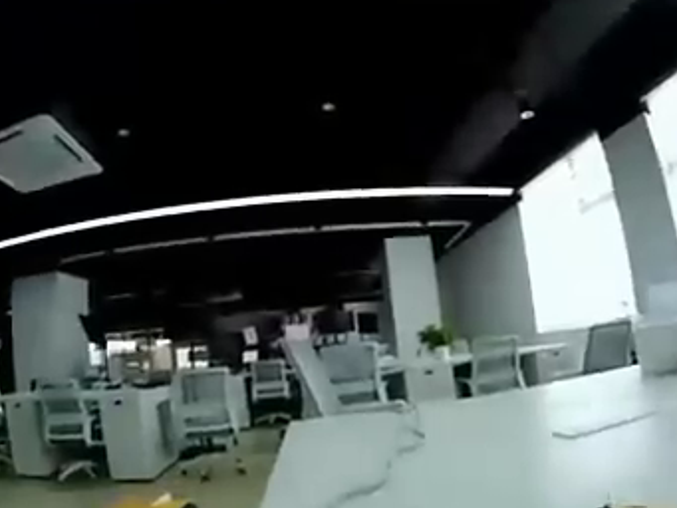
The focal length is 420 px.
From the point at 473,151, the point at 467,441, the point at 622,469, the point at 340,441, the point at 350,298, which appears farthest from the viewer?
the point at 350,298

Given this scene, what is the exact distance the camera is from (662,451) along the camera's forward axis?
35.2 centimetres

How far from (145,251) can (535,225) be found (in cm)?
506.5

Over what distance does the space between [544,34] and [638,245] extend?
1882 mm

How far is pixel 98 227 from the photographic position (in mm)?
4367

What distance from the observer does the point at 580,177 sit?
12.044 feet

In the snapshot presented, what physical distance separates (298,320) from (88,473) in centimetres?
335.5

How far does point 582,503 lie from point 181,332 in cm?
417.8

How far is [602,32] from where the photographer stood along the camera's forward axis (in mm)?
2140

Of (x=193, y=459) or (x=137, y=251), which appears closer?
(x=193, y=459)

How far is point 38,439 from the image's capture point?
2715 mm

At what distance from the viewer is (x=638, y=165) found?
9.095 feet

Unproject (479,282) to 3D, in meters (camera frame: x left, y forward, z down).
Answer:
(-2.063, 5.886, 0.395)

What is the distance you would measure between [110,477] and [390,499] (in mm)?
3581

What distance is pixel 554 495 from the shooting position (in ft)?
1.061

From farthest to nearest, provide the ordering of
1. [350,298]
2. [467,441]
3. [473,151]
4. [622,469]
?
[350,298] → [473,151] → [467,441] → [622,469]

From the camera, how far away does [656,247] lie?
8.597 ft

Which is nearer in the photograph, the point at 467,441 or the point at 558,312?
the point at 467,441

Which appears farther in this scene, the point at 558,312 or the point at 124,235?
the point at 124,235

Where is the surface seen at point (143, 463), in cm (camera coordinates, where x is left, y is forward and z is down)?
(162.9, 279.7, 159.6)

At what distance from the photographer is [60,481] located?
263.1 centimetres

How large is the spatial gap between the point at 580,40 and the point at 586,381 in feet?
7.973

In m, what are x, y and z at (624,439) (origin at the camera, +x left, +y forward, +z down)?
(-0.400, 0.442, 0.250)
